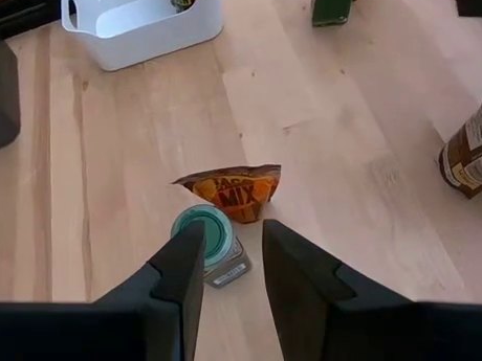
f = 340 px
**sideways move needed to align with the packet seen at (237, 187)?
[a] right 2 cm [b] left 2 cm**
a

**am I lined up on the green-lidded jar seen at (225, 256) to within 4 cm
[a] Yes [b] No**
b

**How far forward until the jaws are level with the packet seen at (237, 187)?
[a] 17 cm [b] 37 cm**
a

**How far does the arm still need to advance before the fingertips are even with the green-lidded jar seen at (225, 256)?
[a] 10 cm [b] 3 cm [c] 1 cm [d] 5 cm**
a

